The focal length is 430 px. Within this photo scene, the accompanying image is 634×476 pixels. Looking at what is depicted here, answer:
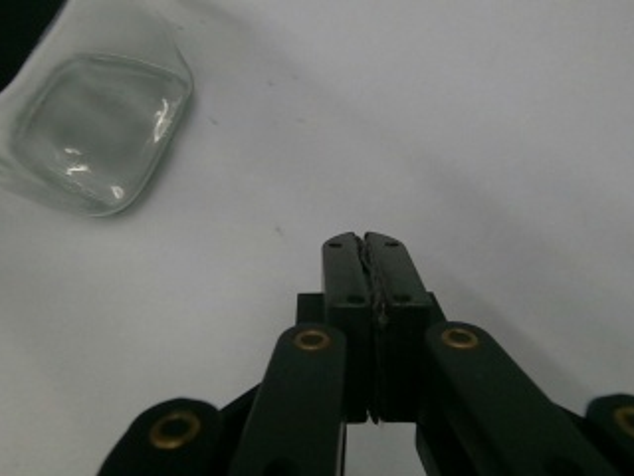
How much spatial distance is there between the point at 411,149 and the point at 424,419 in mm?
110

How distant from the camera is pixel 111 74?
18.5 centimetres

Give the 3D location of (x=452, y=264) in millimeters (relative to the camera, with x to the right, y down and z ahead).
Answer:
(46, 9, 144)

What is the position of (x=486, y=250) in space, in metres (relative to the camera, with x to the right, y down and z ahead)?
(0.057, 0.004, 0.144)

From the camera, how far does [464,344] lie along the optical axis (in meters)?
0.065

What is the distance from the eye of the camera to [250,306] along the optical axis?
0.484 feet

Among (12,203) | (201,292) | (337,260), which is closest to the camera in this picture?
(337,260)

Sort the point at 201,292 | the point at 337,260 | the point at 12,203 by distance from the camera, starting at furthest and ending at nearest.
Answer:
the point at 12,203, the point at 201,292, the point at 337,260

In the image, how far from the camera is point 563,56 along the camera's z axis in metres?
0.163

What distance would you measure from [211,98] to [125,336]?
0.319 ft

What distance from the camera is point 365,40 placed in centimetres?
17.6

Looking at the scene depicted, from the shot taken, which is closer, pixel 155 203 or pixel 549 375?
pixel 549 375

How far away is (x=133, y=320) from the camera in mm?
151

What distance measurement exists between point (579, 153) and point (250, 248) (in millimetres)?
122

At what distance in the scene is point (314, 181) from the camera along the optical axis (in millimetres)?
159

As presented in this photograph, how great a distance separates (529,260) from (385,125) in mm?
70

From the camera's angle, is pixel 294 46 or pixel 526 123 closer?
pixel 526 123

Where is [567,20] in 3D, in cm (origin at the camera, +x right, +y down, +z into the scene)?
(10.0, -8.6, 16.8)

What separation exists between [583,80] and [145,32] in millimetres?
182

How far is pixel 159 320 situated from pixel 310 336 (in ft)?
0.322

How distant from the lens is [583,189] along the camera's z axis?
0.147 metres

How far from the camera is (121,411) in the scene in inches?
5.58

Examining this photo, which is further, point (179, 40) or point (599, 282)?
point (179, 40)
